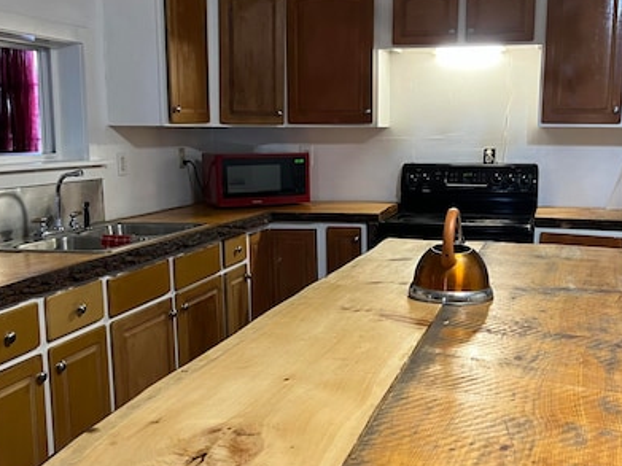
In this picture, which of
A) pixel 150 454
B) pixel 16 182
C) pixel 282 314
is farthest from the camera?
pixel 16 182

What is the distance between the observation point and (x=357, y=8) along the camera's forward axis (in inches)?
154

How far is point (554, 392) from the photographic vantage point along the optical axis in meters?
1.23

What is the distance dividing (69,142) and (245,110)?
970 millimetres

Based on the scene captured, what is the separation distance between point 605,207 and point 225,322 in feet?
6.79

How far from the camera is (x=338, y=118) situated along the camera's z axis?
4005 millimetres

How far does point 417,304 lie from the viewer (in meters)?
1.79

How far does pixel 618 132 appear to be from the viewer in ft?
12.7

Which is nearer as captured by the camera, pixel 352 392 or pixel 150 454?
pixel 150 454

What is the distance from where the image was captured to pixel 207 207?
414 centimetres

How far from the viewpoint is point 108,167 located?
3.55 metres

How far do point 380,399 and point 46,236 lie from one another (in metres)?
2.22

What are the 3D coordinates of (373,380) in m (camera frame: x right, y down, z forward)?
(0.11, 0.25, 1.28)

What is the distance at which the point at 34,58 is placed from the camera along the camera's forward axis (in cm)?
331

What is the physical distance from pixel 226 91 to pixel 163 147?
0.46 meters

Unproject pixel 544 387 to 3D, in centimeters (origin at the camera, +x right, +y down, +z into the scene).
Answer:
(39, 26, 125)

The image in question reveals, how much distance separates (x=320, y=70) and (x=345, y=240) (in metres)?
0.94

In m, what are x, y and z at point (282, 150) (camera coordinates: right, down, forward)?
(-0.17, -0.48, 4.45)

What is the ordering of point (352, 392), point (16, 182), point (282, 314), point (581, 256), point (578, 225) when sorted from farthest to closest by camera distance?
point (578, 225) > point (16, 182) > point (581, 256) > point (282, 314) > point (352, 392)

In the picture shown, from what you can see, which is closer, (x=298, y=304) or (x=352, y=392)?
(x=352, y=392)

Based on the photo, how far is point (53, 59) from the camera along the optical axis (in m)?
3.36

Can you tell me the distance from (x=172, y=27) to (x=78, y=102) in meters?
0.56

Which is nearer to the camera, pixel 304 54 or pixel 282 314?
pixel 282 314
